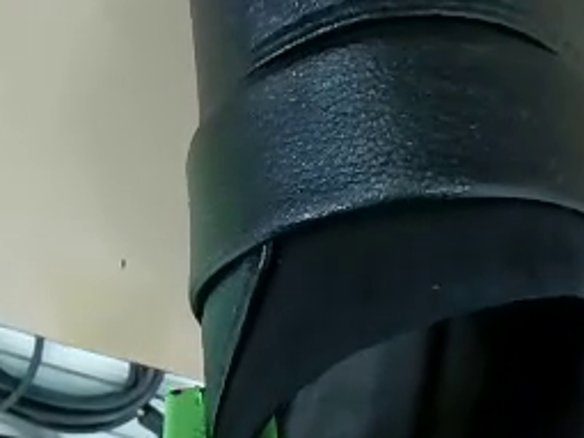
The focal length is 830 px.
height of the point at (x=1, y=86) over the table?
0.0 cm
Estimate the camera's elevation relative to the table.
19.8 cm
